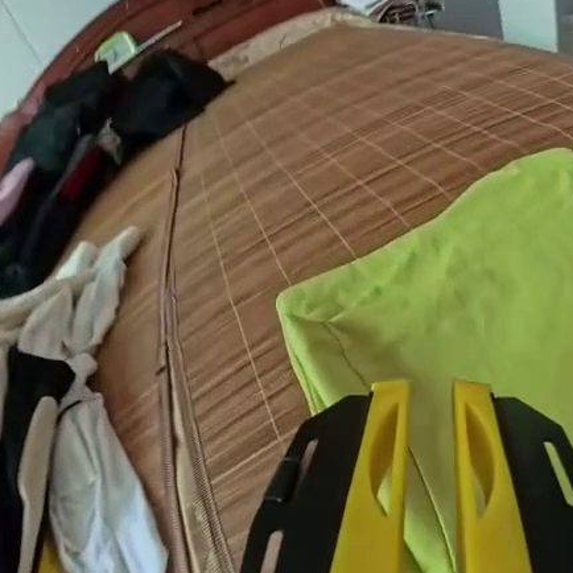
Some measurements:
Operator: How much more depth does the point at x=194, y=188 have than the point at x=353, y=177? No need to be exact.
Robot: 0.26 meters
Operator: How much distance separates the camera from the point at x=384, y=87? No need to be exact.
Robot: 0.69 meters
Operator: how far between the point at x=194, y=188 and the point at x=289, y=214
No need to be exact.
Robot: 0.33 meters
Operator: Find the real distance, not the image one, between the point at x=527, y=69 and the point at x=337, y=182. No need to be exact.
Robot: 0.43 meters
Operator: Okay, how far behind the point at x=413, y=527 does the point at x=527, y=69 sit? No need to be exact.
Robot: 0.37 meters
